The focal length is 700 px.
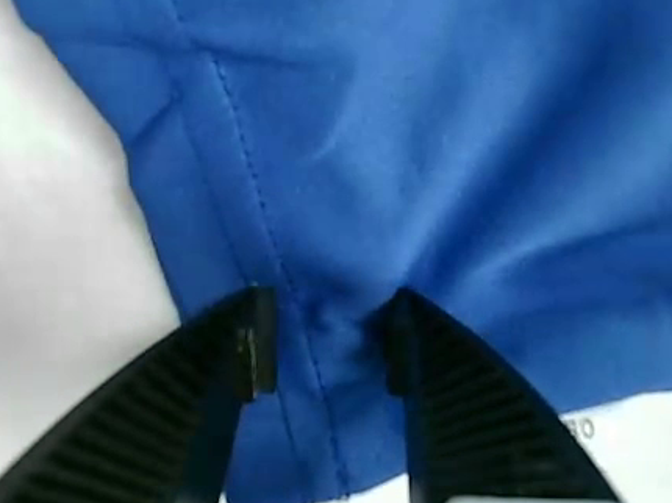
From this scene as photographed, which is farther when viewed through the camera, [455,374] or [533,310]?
[533,310]

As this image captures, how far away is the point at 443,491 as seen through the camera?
0.09 meters

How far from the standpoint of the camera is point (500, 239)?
0.13 meters

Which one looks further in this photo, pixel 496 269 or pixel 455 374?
pixel 496 269

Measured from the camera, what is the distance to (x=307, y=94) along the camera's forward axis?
11.3cm

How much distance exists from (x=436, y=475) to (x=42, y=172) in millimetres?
77

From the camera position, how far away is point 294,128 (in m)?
0.11

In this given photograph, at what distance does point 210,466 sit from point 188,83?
0.191 feet

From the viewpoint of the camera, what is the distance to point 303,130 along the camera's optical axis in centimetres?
11.5

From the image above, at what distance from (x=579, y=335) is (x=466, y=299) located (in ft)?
0.07

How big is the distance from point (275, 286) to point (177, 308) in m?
0.02

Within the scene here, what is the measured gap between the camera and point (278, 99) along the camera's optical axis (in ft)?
0.37

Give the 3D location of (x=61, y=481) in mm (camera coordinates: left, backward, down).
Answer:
(33, -85, 28)

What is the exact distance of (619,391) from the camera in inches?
5.14

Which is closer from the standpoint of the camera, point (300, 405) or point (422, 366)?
point (422, 366)

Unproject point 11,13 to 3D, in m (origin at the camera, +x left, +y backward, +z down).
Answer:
(0.049, -0.103, -0.036)

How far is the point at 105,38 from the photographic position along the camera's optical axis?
105mm

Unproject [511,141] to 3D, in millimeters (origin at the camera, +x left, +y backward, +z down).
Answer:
(-30, -123, -19)

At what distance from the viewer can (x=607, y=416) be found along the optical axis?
0.435 feet

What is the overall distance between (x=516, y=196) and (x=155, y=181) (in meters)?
0.06

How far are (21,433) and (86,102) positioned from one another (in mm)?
68
